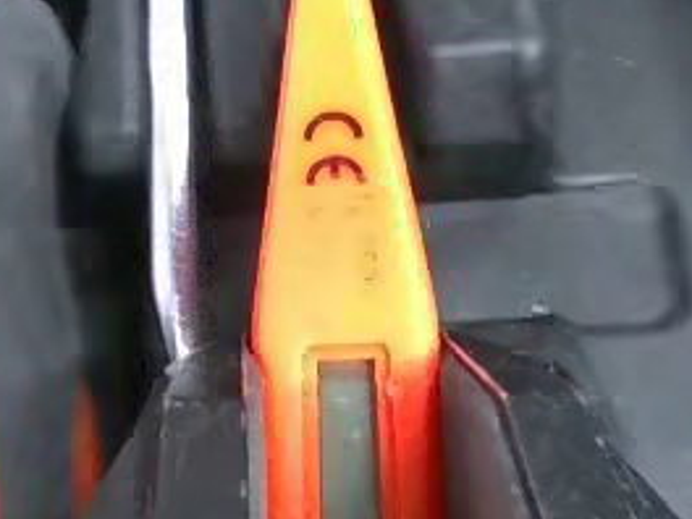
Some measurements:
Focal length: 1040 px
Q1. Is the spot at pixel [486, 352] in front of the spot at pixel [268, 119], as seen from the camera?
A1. yes

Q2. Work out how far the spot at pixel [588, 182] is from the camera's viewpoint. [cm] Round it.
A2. Depth: 13 centimeters.

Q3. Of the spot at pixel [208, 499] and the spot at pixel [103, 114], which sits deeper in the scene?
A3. The spot at pixel [103, 114], it's more distant.

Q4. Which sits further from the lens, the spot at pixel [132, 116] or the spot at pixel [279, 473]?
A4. That's the spot at pixel [132, 116].

